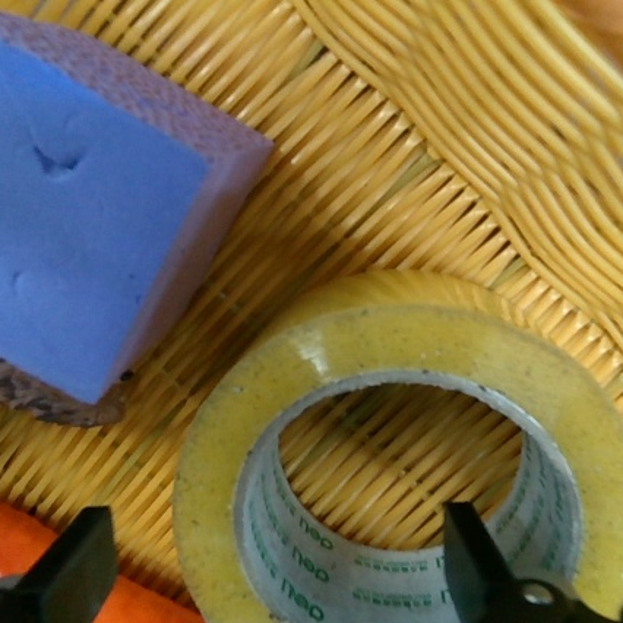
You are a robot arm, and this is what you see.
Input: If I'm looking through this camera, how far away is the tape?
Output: 15.1 cm from the camera.
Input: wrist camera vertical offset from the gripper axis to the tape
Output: 1.4 cm down.
